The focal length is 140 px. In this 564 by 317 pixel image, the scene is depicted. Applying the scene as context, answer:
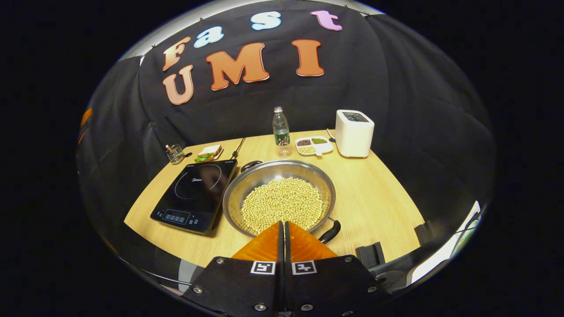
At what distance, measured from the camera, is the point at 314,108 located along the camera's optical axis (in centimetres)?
78.5

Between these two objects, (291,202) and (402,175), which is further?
(402,175)

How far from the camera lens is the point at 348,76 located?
63.3 centimetres

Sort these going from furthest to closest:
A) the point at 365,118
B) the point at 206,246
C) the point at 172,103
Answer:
the point at 172,103, the point at 365,118, the point at 206,246

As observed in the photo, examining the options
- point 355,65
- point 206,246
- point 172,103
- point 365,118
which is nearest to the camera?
point 206,246

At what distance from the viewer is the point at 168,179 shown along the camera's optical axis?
543mm

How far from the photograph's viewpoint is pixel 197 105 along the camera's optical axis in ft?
2.369

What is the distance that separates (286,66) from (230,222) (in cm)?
84.9

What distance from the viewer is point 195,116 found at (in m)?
0.771

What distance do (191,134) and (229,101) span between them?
410 millimetres

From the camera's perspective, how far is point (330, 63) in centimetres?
59.4

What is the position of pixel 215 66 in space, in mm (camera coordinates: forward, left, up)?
(574, 396, 637)

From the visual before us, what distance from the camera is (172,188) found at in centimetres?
40.0

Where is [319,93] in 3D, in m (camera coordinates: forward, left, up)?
(0.724, -0.220, 0.464)

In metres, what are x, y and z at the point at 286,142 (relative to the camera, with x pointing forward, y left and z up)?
(0.560, -0.016, 0.087)

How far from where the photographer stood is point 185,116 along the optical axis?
0.763 meters

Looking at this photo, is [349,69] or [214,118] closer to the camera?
[349,69]

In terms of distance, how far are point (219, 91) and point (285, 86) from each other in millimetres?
399

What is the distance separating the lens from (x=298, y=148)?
607mm

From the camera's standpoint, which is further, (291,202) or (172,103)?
(172,103)

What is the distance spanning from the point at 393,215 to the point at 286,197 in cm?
32.2

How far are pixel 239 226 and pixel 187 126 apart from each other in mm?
919

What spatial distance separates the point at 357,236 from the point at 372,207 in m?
0.112
